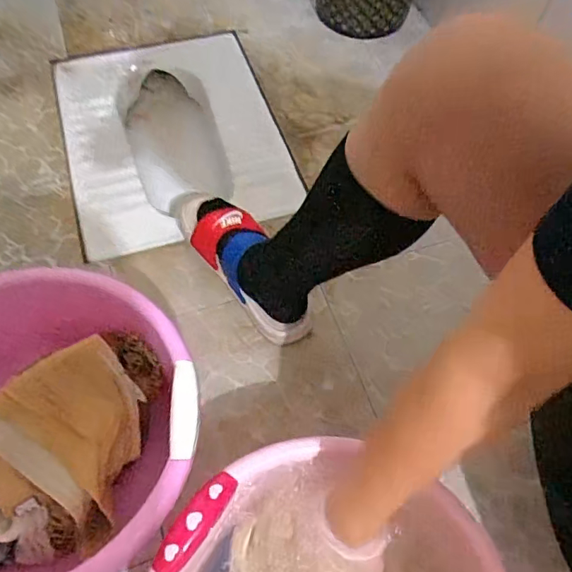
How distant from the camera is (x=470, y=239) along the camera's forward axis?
0.436 meters

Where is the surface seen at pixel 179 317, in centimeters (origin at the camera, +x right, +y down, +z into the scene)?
(-15.4, 4.6, 71.5)

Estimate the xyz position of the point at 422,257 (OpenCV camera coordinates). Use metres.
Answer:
(0.213, -0.045, 0.768)

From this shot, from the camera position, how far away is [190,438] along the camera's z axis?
493 millimetres

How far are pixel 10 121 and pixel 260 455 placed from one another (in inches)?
30.19

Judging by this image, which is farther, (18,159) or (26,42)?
(26,42)

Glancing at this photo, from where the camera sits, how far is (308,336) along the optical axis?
0.691 m

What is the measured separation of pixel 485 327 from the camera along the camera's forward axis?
1.030ft

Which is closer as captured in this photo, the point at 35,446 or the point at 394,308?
the point at 35,446

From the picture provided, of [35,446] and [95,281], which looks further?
[95,281]

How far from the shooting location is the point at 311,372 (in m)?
0.681

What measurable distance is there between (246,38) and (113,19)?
319 mm

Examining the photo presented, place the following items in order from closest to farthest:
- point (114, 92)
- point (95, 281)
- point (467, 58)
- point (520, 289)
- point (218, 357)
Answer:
point (520, 289) < point (467, 58) < point (95, 281) < point (218, 357) < point (114, 92)

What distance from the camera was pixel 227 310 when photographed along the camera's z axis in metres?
0.718

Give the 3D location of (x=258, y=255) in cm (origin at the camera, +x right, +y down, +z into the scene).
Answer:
(-3.5, -3.9, 64.2)

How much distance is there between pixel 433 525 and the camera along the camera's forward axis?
49.2 cm

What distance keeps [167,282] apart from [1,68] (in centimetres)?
59.5

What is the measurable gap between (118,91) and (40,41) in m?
0.216

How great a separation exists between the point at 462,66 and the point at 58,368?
46.9 cm

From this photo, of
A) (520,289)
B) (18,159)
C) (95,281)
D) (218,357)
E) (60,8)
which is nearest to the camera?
(520,289)

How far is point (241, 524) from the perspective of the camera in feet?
1.585

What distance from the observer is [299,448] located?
0.502 meters

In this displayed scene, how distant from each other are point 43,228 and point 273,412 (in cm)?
46.5
